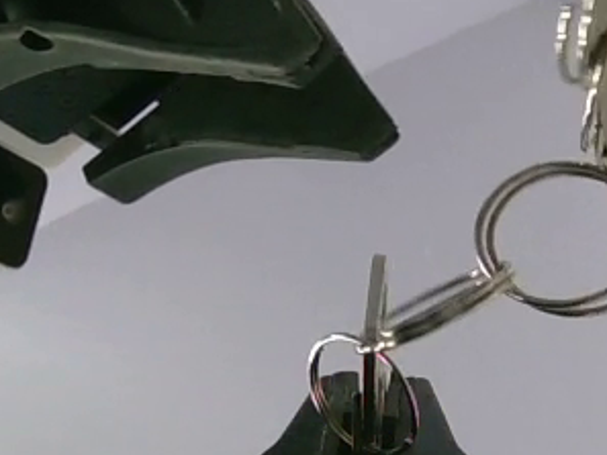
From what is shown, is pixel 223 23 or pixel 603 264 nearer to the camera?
pixel 223 23

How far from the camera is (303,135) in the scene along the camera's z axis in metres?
0.248

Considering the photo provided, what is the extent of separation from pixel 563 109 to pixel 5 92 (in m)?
0.713

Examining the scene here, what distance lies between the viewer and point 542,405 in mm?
713

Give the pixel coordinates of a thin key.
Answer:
(377, 305)

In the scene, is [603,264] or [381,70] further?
[381,70]

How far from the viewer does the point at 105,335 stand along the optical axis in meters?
0.908

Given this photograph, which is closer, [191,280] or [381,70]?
[191,280]

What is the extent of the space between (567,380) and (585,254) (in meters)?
0.136

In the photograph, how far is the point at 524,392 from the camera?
726mm

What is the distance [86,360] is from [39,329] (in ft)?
0.262

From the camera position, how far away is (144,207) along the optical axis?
3.234ft

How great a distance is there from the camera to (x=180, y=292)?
906mm

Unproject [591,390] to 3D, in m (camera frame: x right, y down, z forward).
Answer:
(0.266, 0.150, 0.705)

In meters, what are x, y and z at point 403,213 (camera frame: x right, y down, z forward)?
(0.110, -0.015, 0.868)

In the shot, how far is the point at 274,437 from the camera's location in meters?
0.783

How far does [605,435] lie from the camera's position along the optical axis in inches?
26.83

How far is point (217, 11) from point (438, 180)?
0.681 m
